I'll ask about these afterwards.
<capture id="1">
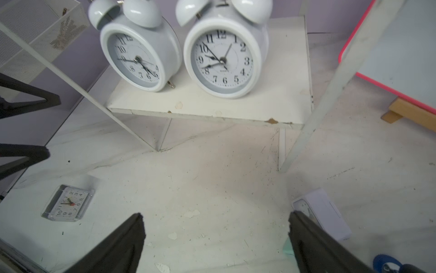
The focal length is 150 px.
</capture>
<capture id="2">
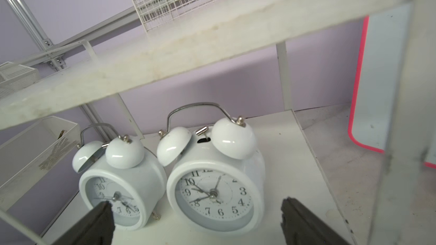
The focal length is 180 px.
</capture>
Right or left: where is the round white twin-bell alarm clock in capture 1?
left
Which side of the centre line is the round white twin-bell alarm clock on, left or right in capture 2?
left
